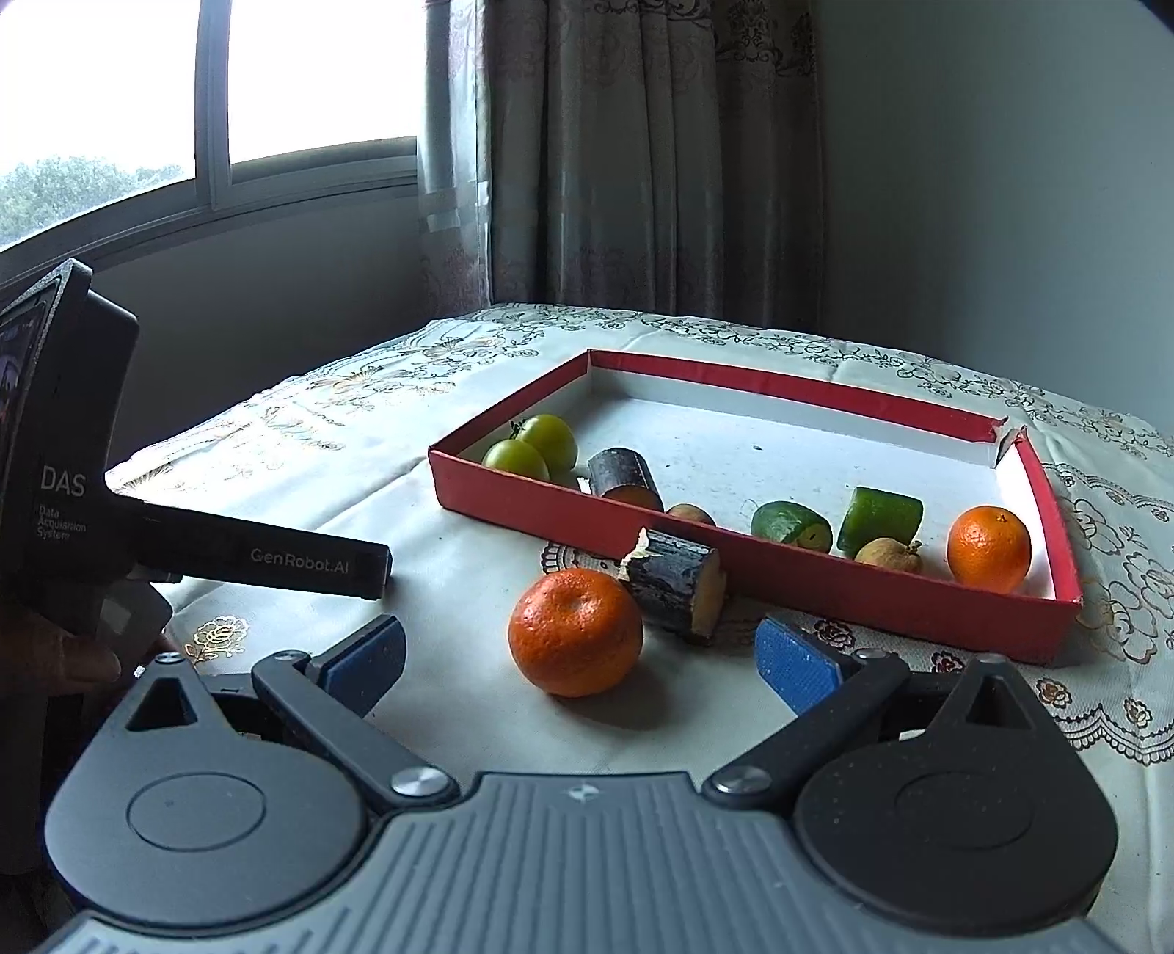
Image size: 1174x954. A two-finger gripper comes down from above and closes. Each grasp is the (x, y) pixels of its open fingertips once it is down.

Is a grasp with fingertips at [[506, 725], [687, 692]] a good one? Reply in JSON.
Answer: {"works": false, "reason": "slips"}

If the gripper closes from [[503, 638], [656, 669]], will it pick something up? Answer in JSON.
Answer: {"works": true}

